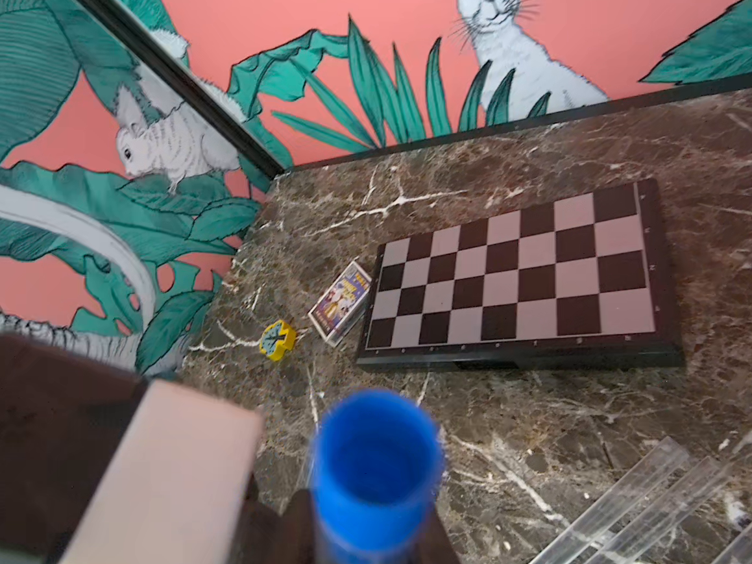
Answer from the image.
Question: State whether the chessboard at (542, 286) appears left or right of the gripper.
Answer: For the chessboard, it's right.

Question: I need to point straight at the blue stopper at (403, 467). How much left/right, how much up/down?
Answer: Roughly 0.3in to the right and 1.5in up.

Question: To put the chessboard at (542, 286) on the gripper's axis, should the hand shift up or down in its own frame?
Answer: The gripper should go down.

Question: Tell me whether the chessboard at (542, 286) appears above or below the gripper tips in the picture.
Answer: The chessboard at (542, 286) appears above the gripper tips in the picture.

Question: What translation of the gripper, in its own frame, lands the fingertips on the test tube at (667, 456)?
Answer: The gripper should go 8.1in to the right, 5.9in down and 5.6in forward.

